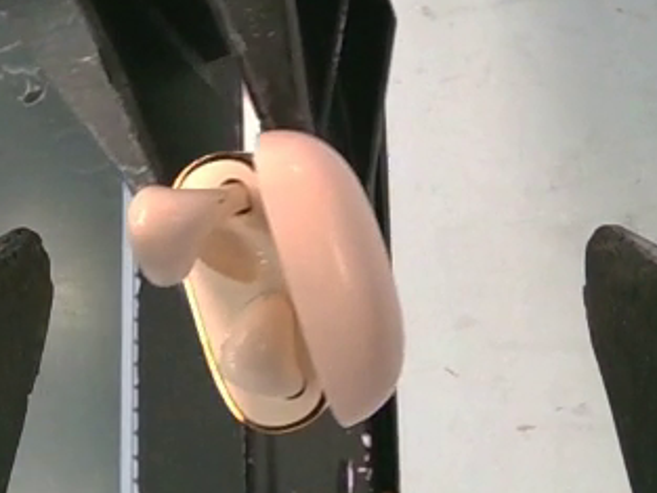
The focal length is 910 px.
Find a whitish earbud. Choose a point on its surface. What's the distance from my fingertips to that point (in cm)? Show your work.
Where the fingertips would meet: at (313, 244), depth ≈ 14.9 cm
Whitish earbud: at (171, 219), depth ≈ 15.7 cm
Forward = object depth - fingertip depth = 15.7 - 14.9 = 0.8 cm
Right of the fingertips ≈ -2.5 cm
Down from the fingertips ≈ -0.3 cm
Total distance = √(forward² + right² + down²) = √(0.8² + (-2.5)² + (-0.3)²) = 2.6 cm
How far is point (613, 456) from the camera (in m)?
0.376
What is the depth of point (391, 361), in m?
0.155
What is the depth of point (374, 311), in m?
0.152
